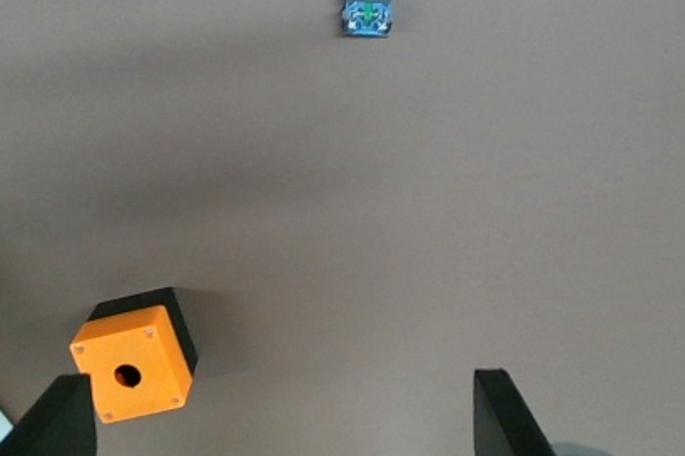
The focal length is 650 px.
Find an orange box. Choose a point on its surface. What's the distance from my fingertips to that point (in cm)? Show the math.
Where the fingertips would meet: pixel (283, 383), depth ≈ 16.4 cm
Orange box: pixel (134, 349), depth ≈ 50.4 cm
Forward = object depth - fingertip depth = 50.4 - 16.4 = 34.0 cm
Right of the fingertips ≈ -13.9 cm
Down from the fingertips ≈ 9.8 cm
Distance = √(forward² + right² + down²) = √(34.0² + (-13.9)² + 9.8²) = 38.0 cm
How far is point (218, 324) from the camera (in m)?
0.570
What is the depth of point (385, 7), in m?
0.465
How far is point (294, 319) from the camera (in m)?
0.568
